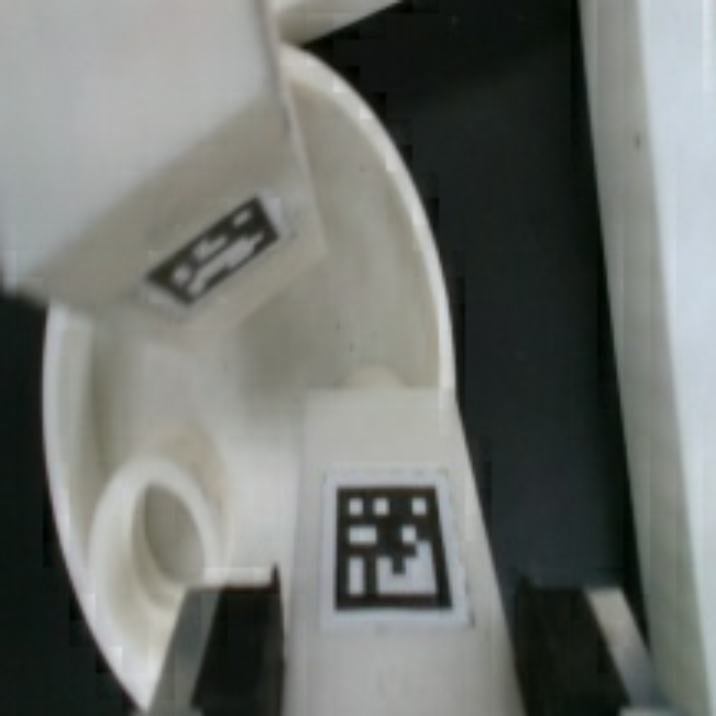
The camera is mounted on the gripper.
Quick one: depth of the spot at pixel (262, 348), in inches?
6.0

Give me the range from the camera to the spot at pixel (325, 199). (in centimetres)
14.0

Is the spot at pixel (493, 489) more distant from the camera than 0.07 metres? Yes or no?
Yes.

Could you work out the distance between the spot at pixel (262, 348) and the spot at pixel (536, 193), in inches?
3.5

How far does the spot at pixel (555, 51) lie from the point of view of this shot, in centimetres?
15.8

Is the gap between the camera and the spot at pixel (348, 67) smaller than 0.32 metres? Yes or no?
Yes.

